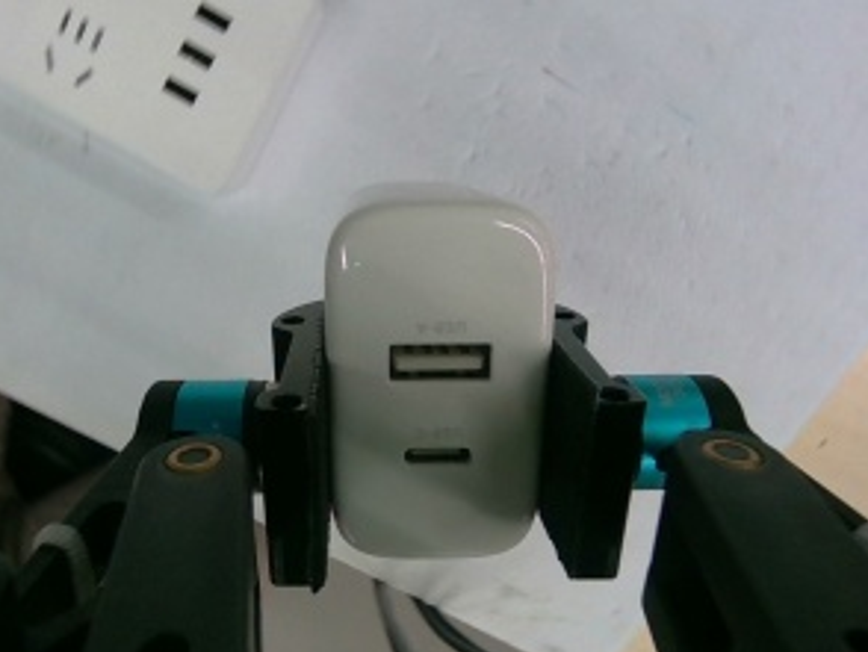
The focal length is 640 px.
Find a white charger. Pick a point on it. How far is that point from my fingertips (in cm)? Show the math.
Where the fingertips would meet: at (410, 390), depth ≈ 11.2 cm
White charger: at (441, 269), depth ≈ 9.1 cm
Ahead = object depth − fingertip depth = 9.1 − 11.2 = -2.1 cm
Right of the fingertips ≈ 0.3 cm
Down from the fingertips ≈ -1.8 cm
Straight-line distance = √(ahead² + right² + down²) = √((-2.1)² + 0.3² + (-1.8)²) = 2.8 cm
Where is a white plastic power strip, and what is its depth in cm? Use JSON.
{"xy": [166, 72], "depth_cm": 23.3}
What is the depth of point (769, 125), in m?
0.26
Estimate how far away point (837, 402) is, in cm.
30.4
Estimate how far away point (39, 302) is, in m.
0.29
